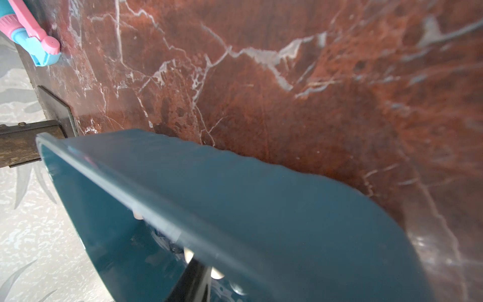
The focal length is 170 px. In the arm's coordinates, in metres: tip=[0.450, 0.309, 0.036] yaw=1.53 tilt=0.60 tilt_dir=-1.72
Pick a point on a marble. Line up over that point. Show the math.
Marble: at (339, 89)
Going straight down, the gripper lands at: (258, 219)
Error right in the image ≈ 0.031 m
Error up in the image ≈ 0.079 m
Image right, in the arm's axes = (cos(yaw), sin(yaw)) = (cos(1.53), sin(1.53)) = (0.041, 0.999)
Image up, in the arm's axes = (-sin(yaw), cos(yaw)) = (-0.999, 0.041)
Move = error right · image right + error up · image up = 0.031 · (0.041, 0.999) + 0.079 · (-0.999, 0.041) = (-0.078, 0.034) m
Goal = tip + move = (0.450, 0.309) + (-0.078, 0.034) = (0.372, 0.343) m
Length of the move = √((-0.078)² + 0.034²) = 0.085 m
Lined up before the move (within 0.02 m)? 0.085 ≥ 0.02, so no
